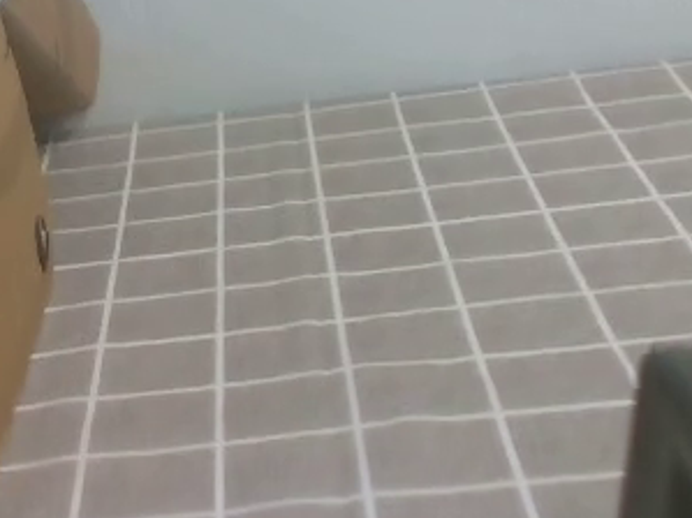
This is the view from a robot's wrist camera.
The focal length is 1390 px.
Prompt: Need depth of the point at (x=290, y=5) from the camera. Roughly is fine.
Response: about 77 cm

Prompt: what depth is the point at (x=487, y=479) at
Roughly is fine.
Response: about 46 cm

Prompt: I want the one farther from the camera, the point at (x=35, y=368) or the point at (x=477, y=79).
Response: the point at (x=477, y=79)

Prompt: Please tell me the depth of the point at (x=498, y=486) as seen from the camera. Roughly is fine.
Response: about 46 cm

Prompt: Quick one: the point at (x=517, y=186) nearer the lens than the point at (x=440, y=440)?
Response: no

Prompt: How far does the point at (x=498, y=486) sit from the point at (x=440, y=440)? Roughly is fine.
Response: about 3 cm

